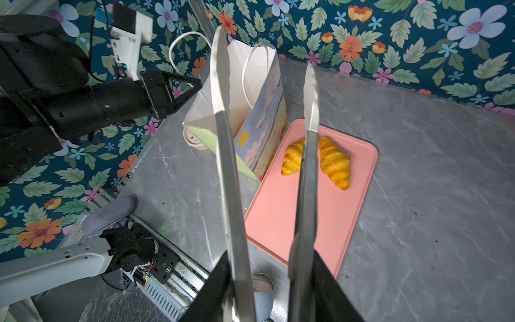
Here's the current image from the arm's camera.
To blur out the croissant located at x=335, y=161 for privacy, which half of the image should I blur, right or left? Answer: Right.
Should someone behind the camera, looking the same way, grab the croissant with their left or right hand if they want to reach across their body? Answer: Left.
